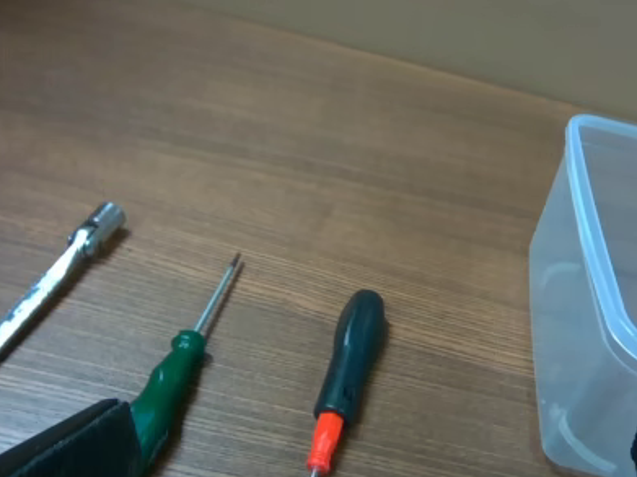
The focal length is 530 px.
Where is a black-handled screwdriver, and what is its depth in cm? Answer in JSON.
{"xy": [362, 319], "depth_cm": 26.9}
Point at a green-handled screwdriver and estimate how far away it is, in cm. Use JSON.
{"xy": [158, 401], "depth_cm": 22.0}
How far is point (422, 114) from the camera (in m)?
0.489
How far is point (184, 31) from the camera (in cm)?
53.3
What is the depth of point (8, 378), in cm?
22.7
